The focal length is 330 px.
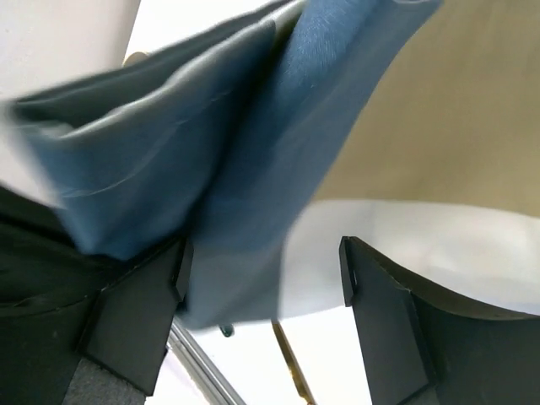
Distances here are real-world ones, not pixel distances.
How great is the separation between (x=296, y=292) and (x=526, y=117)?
277 mm

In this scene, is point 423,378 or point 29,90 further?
point 29,90

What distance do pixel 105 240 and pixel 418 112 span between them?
0.944ft

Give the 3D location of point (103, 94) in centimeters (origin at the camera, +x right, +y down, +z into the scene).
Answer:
(-4.5, -2.7, 8.4)

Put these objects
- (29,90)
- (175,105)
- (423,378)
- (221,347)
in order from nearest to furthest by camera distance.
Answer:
(423,378) → (175,105) → (221,347) → (29,90)

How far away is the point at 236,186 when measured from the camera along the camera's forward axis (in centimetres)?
12.7

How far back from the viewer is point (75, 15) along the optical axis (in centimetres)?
52.6

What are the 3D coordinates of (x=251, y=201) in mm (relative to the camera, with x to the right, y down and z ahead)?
(-10, 0, 131)

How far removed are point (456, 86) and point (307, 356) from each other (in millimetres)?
321

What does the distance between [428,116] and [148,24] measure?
19.27 inches

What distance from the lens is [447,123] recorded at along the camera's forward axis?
0.953ft

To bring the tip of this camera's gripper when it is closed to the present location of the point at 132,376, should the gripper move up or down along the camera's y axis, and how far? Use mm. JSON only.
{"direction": "down", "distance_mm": 33}

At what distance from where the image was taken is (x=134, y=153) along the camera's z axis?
9.2 centimetres

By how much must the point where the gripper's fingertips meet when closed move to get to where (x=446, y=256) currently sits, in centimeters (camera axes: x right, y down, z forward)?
(15.8, 3.2, 14.7)

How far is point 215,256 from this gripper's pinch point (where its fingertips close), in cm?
2.4

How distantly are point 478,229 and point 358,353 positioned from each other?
176mm

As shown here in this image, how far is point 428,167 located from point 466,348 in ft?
0.900

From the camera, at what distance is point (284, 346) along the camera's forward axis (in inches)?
15.80

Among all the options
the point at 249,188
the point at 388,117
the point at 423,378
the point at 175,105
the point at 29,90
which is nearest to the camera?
the point at 423,378

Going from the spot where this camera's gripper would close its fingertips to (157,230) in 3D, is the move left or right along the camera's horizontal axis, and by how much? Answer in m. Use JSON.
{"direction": "left", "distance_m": 0.039}

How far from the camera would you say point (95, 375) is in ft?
0.254

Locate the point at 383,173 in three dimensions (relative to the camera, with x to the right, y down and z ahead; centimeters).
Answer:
(10.4, -2.6, 32.6)

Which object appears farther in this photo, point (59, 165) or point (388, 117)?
point (388, 117)

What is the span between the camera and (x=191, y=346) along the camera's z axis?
0.500 meters

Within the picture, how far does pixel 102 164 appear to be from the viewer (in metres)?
0.086

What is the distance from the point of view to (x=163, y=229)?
12.7 cm

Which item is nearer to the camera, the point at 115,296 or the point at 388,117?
the point at 115,296
